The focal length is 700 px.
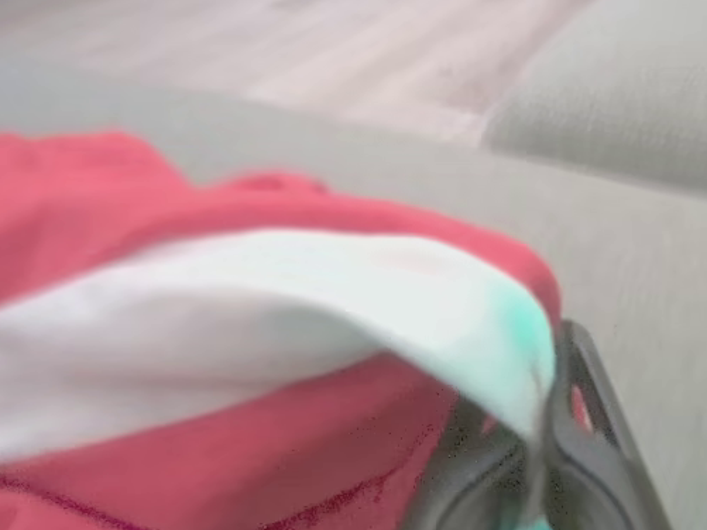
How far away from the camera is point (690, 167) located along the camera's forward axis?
1.397 feet

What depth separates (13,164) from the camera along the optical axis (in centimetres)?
26.5

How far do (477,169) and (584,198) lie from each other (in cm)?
5.7

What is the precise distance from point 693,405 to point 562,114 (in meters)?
0.329

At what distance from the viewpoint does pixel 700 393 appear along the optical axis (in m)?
0.189

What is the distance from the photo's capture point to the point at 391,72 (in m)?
1.419

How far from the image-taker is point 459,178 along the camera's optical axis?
323 mm

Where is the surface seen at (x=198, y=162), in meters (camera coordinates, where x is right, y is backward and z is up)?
(-0.068, -0.346, 0.047)

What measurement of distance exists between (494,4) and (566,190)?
1.569 meters

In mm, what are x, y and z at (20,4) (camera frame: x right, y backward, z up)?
(-777, -1901, 623)

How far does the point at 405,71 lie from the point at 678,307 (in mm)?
1257

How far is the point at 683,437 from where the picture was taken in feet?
0.581

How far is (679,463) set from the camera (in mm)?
170

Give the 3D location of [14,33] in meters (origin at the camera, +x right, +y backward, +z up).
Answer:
(-0.719, -1.732, 0.505)

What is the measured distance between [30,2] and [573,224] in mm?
1950

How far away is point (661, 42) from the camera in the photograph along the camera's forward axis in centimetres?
49.6

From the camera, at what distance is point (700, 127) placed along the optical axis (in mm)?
427
